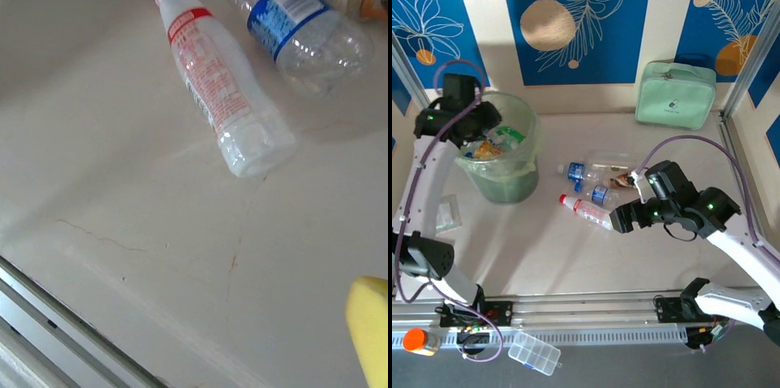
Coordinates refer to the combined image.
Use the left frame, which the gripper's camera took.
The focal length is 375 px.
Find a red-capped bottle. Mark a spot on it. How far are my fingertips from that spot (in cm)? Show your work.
Where the fingertips would meet: pixel (170, 293), depth ≈ 9.4 cm
Red-capped bottle: pixel (216, 84), depth ≈ 28.2 cm
Forward = object depth - fingertip depth = 28.2 - 9.4 = 18.8 cm
Right of the fingertips ≈ 3.7 cm
Down from the fingertips ≈ -9.1 cm
Straight-line distance = √(forward² + right² + down²) = √(18.8² + 3.7² + (-9.1)²) = 21.2 cm
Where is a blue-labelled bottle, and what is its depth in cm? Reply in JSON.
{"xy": [302, 22], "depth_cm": 26.9}
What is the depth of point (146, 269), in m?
0.333
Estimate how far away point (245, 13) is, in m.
0.302
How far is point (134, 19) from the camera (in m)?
0.373
